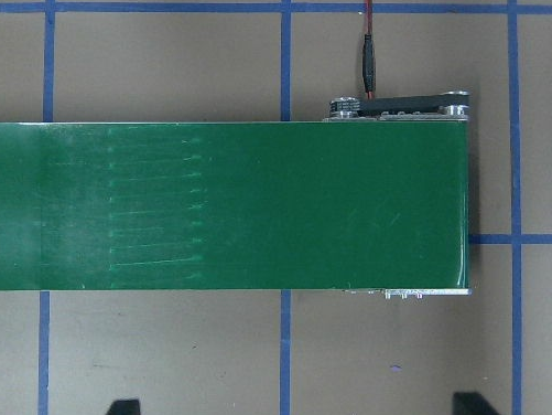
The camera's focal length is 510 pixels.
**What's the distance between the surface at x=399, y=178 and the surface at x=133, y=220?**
238 millimeters

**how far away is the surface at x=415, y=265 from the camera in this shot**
455 millimeters

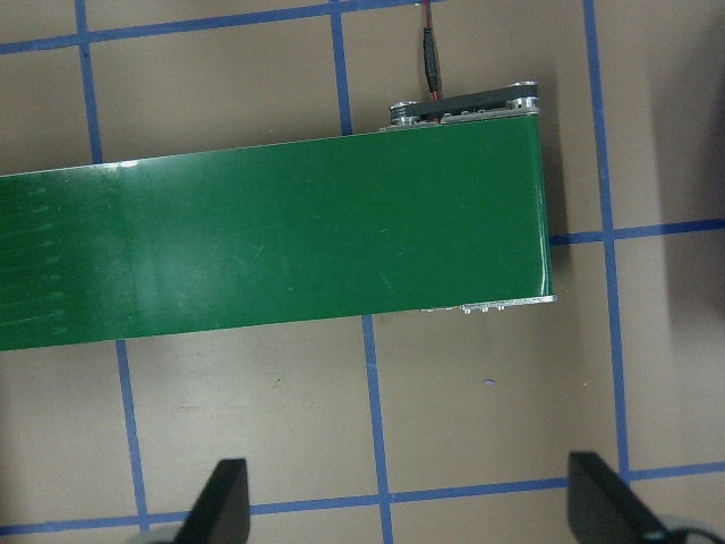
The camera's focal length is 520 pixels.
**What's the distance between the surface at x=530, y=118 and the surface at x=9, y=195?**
437 millimeters

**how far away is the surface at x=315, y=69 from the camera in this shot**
493 millimeters

